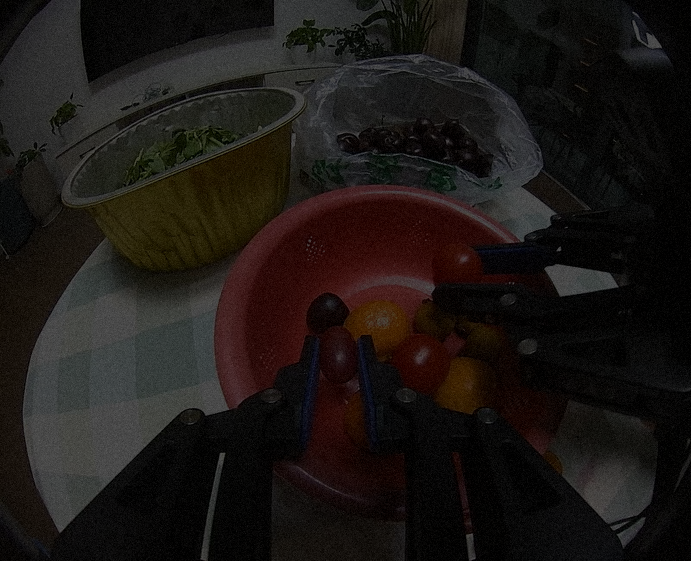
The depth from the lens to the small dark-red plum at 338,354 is 0.12 m.
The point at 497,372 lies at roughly 0.14 m from the camera.
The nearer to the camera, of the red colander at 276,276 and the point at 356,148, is the red colander at 276,276.
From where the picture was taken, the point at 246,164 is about 0.16 m away.
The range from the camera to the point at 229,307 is 0.12 m.
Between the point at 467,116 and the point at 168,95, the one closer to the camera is the point at 467,116.
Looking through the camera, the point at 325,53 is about 1.41 m away.
